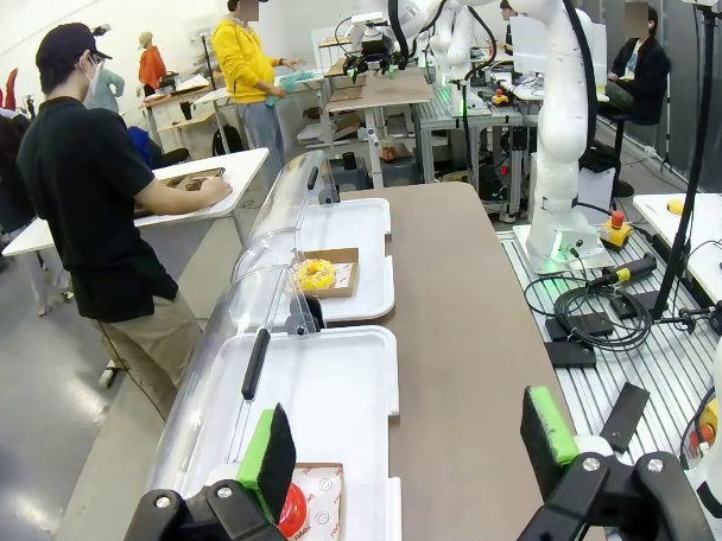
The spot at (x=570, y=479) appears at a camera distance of 8.2 cm.
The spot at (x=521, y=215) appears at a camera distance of 268.4 cm.
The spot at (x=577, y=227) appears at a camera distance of 100.1 cm.
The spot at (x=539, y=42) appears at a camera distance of 221.5 cm.
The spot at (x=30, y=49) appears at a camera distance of 358.2 cm.
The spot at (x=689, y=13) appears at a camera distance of 225.9 cm.
